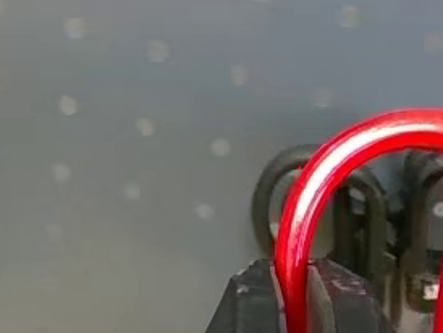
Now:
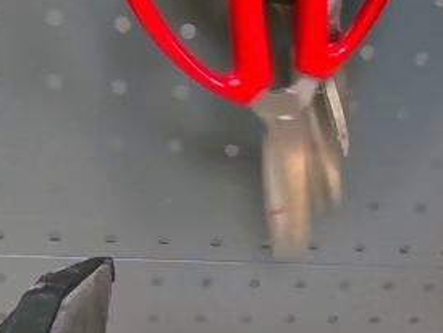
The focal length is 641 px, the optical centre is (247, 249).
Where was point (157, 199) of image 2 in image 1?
out of view
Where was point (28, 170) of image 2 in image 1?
out of view
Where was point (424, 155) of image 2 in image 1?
out of view
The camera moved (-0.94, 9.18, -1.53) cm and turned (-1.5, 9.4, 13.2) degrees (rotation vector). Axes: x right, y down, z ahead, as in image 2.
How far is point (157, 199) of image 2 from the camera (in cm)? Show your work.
In image 1: out of view, so can't triangulate
Depth ≈ 28.0 cm
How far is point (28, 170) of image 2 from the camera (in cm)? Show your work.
In image 1: out of view, so can't triangulate
Depth ≈ 26.1 cm
